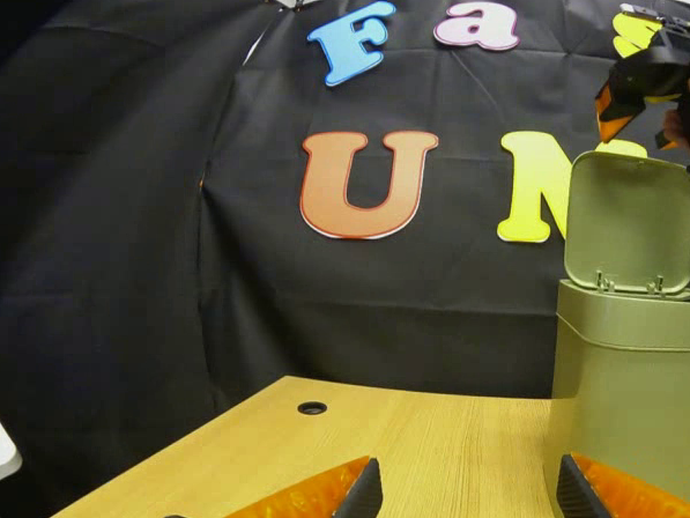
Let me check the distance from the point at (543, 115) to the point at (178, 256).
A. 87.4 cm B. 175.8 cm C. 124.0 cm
A. 87.4 cm
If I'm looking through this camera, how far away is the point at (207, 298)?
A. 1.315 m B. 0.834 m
B. 0.834 m
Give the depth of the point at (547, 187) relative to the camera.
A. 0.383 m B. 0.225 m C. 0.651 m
C. 0.651 m
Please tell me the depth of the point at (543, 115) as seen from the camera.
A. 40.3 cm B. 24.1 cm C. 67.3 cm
C. 67.3 cm
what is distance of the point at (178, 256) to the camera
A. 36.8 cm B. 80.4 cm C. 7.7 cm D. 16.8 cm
B. 80.4 cm
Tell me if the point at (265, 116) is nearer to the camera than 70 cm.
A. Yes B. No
B. No
